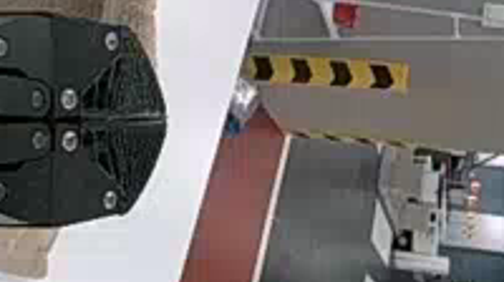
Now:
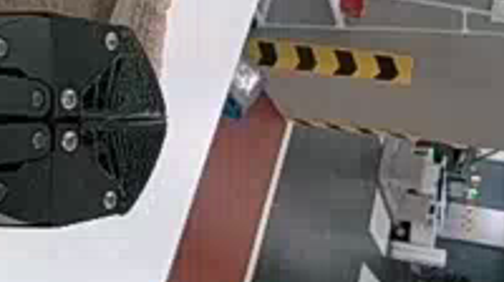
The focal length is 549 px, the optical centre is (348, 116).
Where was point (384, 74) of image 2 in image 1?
[379, 83]
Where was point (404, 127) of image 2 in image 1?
[402, 135]
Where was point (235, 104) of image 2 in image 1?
[234, 118]
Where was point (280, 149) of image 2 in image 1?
[280, 163]
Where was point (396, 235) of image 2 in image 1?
[398, 245]
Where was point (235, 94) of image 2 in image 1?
[234, 108]
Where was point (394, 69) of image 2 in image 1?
[389, 77]
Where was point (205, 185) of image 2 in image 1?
[206, 201]
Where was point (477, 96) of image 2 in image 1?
[473, 101]
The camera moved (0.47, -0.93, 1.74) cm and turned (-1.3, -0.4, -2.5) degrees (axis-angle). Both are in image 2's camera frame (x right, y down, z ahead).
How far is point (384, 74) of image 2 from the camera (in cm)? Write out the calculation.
Same point in image 1: (379, 83)
Lens distortion: small
With the camera's turn undone = (379, 83) rotated by (1.3, 0.4, 2.5) degrees = (385, 72)
Disparity in y = 72 − 74 = -2 px, too small to triangulate
Depth ≈ 243.5 cm
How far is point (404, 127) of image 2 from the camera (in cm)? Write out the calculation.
Same point in image 1: (402, 135)
Lens distortion: small
With the camera's turn undone = (402, 135) rotated by (1.3, 0.4, 2.5) degrees = (405, 125)
Disparity in y = 125 − 127 = -2 px, too small to triangulate
Depth ≈ 294.1 cm
